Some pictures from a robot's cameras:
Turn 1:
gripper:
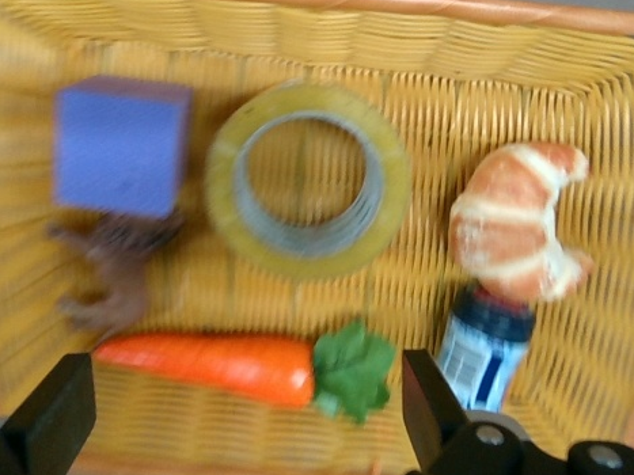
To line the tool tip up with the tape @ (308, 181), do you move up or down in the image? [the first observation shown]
From the wrist cam's viewpoint, getting the tool on the tape @ (308, 181) means going up.
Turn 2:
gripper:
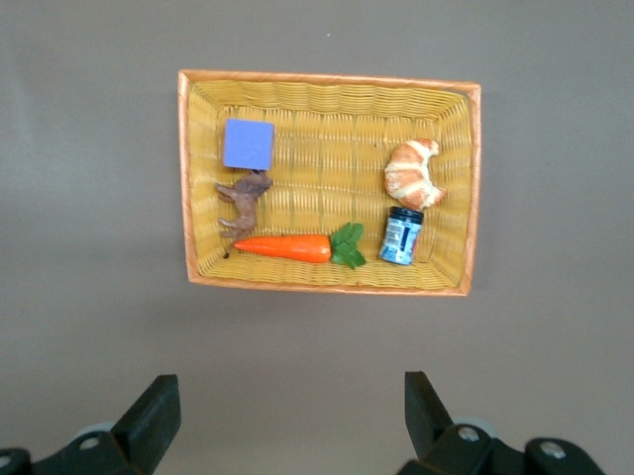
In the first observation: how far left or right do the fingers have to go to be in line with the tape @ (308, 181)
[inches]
The sideways correction needed to align the end effector with the tape @ (308, 181) is 1.1 inches right.
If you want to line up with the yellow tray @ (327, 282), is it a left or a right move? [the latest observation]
To center on the yellow tray @ (327, 282), the arm must translate right.
